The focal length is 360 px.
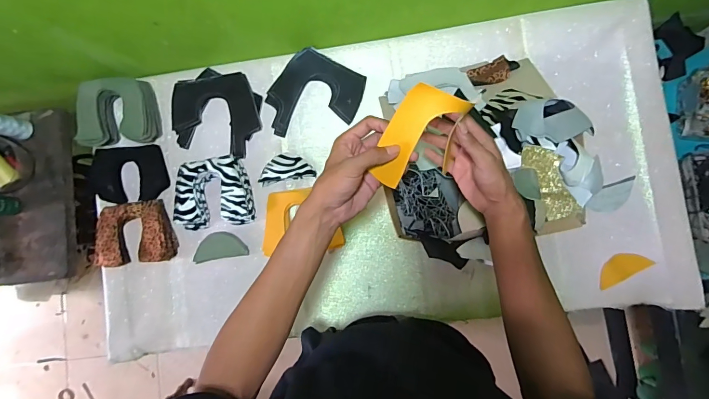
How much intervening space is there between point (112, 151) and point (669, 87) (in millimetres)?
1267

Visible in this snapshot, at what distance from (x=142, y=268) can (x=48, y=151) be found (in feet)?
1.155

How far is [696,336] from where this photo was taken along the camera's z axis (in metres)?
0.777

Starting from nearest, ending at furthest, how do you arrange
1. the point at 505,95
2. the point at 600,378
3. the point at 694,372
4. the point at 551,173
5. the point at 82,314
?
1. the point at 551,173
2. the point at 505,95
3. the point at 694,372
4. the point at 600,378
5. the point at 82,314

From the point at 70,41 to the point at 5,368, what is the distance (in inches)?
61.74

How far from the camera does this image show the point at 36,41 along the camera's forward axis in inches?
27.18

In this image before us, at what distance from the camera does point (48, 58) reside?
0.746 meters

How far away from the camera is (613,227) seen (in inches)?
28.11

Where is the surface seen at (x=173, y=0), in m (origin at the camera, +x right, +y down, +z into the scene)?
(-0.296, -0.324, 0.593)

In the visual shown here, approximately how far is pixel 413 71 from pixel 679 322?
2.568 ft

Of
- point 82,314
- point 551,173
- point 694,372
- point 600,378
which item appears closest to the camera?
point 551,173

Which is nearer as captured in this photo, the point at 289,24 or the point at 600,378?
the point at 289,24

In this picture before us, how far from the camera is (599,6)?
2.405 ft

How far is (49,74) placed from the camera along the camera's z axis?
0.787m

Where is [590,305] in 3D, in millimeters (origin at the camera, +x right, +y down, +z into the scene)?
(456, 204, 700)

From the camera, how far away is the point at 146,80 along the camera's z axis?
31.35 inches

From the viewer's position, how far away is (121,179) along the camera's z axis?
78.5cm

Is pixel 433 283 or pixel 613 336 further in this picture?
pixel 613 336

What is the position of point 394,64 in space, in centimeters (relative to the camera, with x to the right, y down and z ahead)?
(8.5, -28.5, 77.1)

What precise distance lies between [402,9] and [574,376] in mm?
635

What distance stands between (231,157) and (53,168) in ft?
1.404

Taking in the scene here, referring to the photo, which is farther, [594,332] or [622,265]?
[594,332]

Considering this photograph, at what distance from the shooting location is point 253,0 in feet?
2.052
